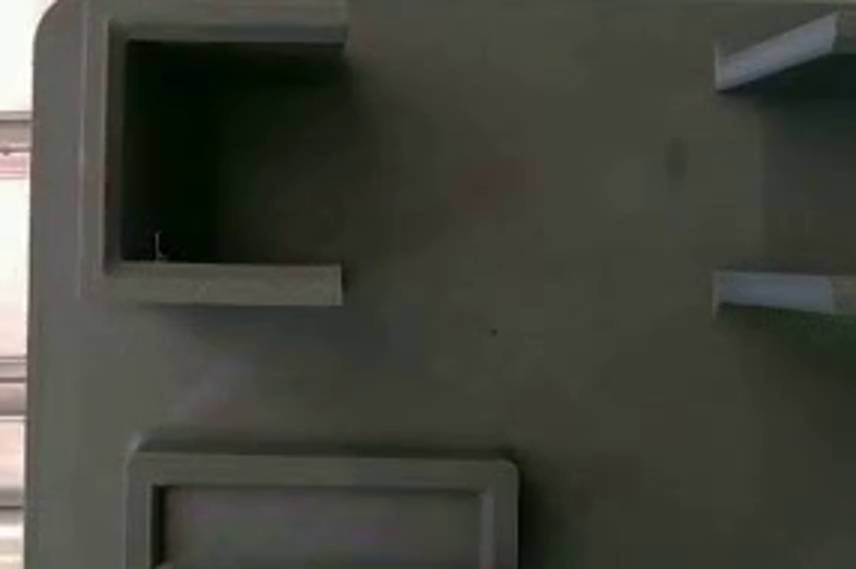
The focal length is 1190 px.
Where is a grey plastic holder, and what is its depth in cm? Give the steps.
Pixel: (208, 507)
Edges: (126, 506), (515, 516)
Span in the image = √((515 − 126)² + (516 − 506)²) = 389 px
True span ≈ 5.8 cm
Depth = focal length × true span ÷ span in the image = 1190 × 5.8 ÷ 389 = 17.7 cm
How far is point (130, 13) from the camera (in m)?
0.152
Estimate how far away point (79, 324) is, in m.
0.188
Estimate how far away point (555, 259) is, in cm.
18.7
